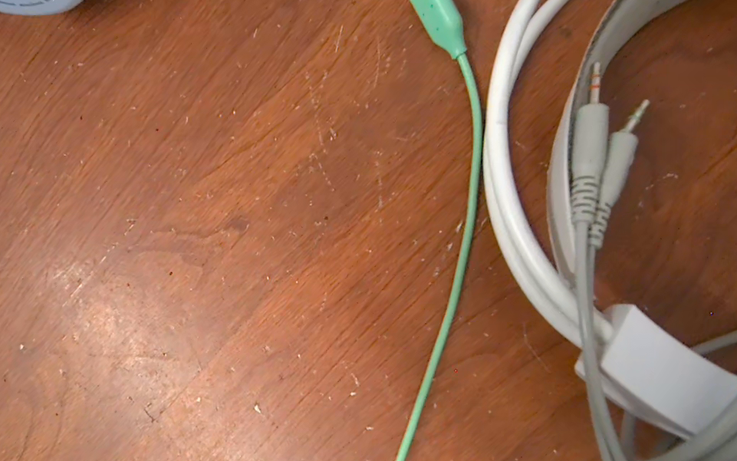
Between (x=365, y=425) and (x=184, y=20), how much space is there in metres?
0.19

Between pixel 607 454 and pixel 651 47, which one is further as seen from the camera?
pixel 651 47

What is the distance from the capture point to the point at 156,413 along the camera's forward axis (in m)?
0.22

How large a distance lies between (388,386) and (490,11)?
0.488 feet

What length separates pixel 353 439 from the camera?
0.712 ft

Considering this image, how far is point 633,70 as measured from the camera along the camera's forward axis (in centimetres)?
23.0

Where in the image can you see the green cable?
(449, 323)

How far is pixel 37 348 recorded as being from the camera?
224mm

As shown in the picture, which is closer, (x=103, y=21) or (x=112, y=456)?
(x=112, y=456)

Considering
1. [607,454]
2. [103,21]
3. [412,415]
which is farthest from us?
[103,21]

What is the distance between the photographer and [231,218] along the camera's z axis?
228 millimetres

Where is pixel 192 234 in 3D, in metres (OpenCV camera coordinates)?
(-0.082, 0.001, 0.227)

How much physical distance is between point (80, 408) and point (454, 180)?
197mm

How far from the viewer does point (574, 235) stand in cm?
17.4

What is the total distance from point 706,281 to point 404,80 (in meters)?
0.13

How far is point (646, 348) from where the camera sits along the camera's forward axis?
16.5 cm

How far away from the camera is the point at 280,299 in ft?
0.73

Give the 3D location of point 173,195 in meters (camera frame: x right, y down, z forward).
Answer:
(-0.091, -0.015, 0.229)
